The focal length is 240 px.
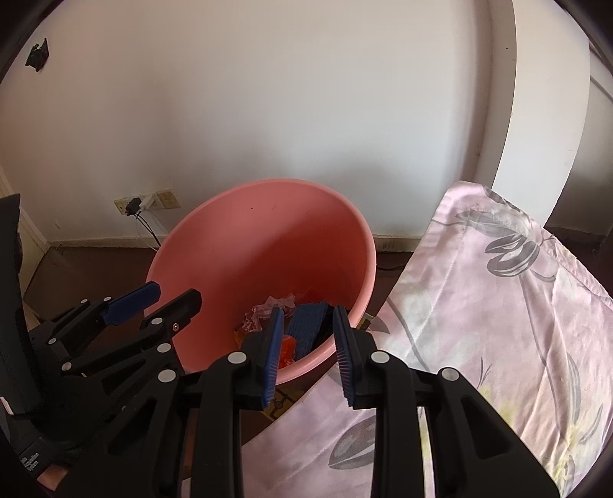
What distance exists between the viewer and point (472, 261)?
194 millimetres

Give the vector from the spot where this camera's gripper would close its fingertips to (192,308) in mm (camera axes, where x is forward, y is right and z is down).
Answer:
(14, -79, 1)

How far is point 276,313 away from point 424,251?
161 millimetres

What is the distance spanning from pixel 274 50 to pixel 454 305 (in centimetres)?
56.2

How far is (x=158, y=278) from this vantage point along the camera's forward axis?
21.1 cm

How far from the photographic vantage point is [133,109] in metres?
0.478

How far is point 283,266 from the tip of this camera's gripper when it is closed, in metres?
0.233

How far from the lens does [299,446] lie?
0.120 meters

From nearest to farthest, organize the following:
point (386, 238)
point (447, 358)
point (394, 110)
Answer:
point (447, 358), point (394, 110), point (386, 238)

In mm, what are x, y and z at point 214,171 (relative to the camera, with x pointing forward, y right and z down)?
(658, -288, -252)

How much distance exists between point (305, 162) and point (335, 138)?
0.108 metres

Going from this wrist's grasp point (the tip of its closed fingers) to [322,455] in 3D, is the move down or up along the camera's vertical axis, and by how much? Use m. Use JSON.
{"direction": "down", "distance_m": 0.101}

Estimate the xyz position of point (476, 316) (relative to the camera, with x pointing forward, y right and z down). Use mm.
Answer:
(161, 146, 56)

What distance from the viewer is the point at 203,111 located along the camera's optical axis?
50.3 cm

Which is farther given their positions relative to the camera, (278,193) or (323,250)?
(323,250)

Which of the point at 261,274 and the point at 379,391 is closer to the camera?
the point at 379,391

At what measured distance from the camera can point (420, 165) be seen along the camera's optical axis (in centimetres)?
54.4

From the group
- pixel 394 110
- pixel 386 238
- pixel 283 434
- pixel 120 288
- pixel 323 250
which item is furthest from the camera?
pixel 120 288

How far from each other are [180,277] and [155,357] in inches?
7.31

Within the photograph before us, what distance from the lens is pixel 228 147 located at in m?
0.590

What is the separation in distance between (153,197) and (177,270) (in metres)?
0.733

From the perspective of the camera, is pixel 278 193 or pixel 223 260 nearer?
pixel 278 193

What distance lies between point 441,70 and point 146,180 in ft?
3.240

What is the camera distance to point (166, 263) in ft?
0.742

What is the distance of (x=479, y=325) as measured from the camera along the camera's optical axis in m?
0.156

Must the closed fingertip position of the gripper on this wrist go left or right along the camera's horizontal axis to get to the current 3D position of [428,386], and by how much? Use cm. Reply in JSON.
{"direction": "right", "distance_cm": 4.2}

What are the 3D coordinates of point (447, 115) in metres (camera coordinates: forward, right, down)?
(0.415, 0.329, -0.325)
